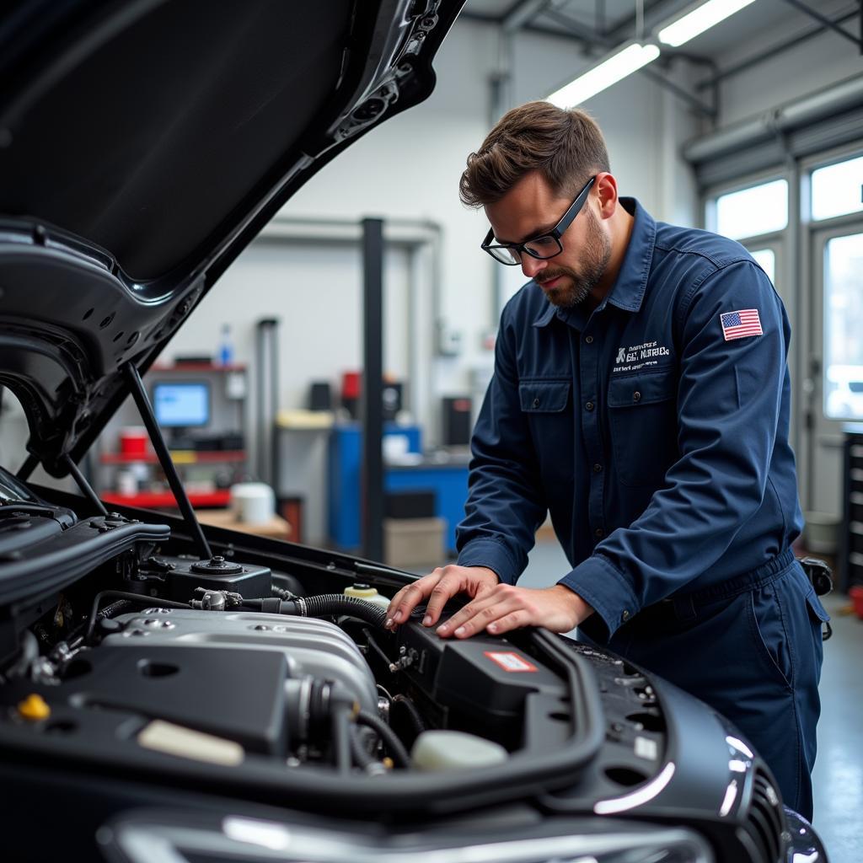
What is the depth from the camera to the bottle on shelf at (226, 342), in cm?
628.5
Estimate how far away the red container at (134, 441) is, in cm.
562.1
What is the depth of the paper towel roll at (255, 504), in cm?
400.0
